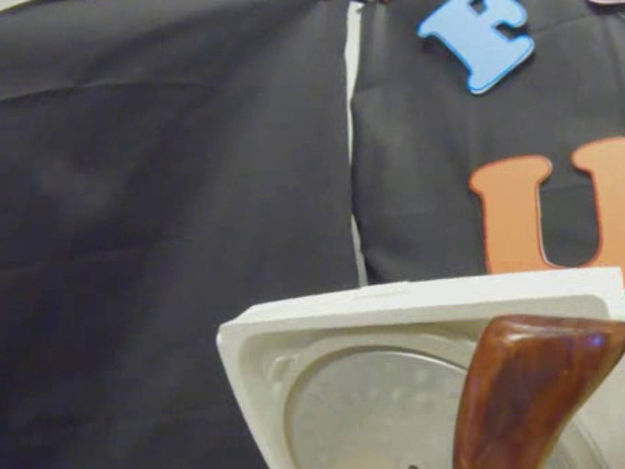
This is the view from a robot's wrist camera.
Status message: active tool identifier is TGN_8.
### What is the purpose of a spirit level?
A spirit level is used to check whether a surface is horizontal or vertical.

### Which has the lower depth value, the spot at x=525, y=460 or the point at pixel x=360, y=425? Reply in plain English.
Looking at the spot at x=525, y=460 and the point at pixel x=360, y=425, the camera sits closer to the spot at x=525, y=460.

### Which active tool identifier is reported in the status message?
The reported active tool identifier is TGN_8.

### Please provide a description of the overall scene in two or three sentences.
A white, rounded-corner object with a circular recessed area stands in the lower part of the view, with a glossy reddish-brown piece in front of it. Behind it is dark fabric with a pale gap running between two sections. Colourful letter shapes, including a blue one and an orange U, are visible on the dark material.

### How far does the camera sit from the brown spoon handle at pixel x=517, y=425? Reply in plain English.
Measured from the camera, the brown spoon handle at pixel x=517, y=425 is 0.072 metres away.

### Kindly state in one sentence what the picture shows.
The picture shows a white object with a circular recess and a shiny brown piece in front of it, set against dark fabric with colourful letter shapes.

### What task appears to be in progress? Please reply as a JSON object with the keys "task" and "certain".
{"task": "unclear; a glossy brown piece is in front of a white object with a circular recess", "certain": false}

